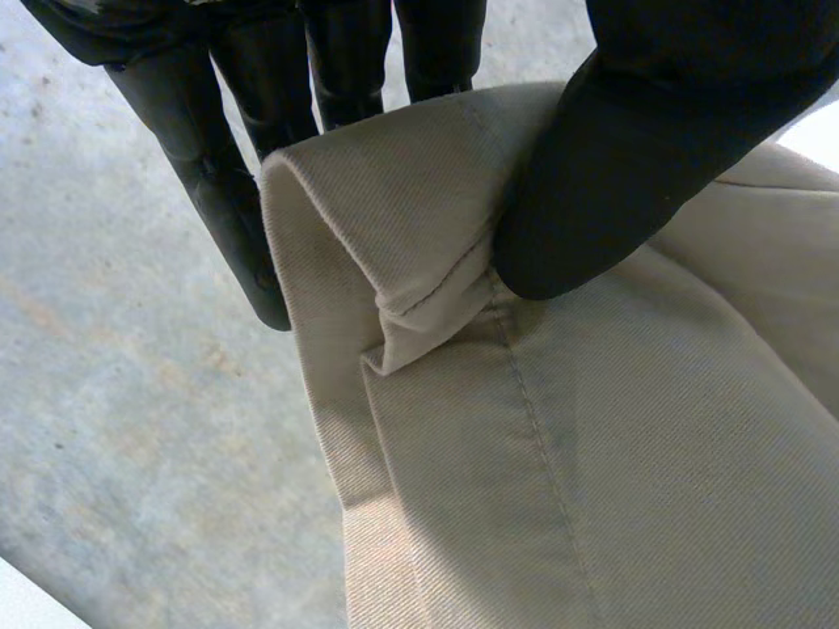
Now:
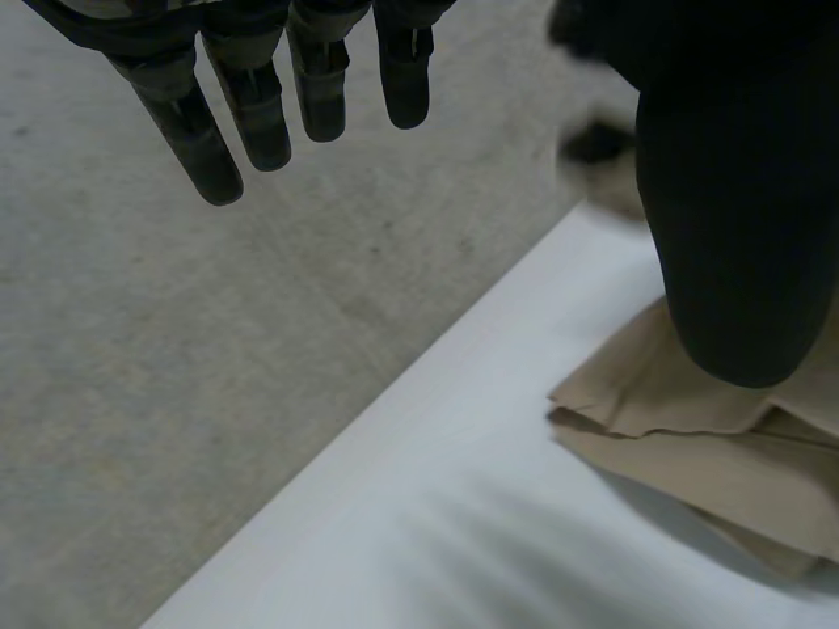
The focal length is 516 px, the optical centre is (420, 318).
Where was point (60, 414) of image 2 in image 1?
[291, 479]
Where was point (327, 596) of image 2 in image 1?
out of view
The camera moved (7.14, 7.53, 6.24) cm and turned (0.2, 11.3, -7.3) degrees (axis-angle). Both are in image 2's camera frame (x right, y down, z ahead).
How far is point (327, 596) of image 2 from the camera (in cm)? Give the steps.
Match in image 1: out of view, so can't triangulate
Depth ≈ 44.3 cm
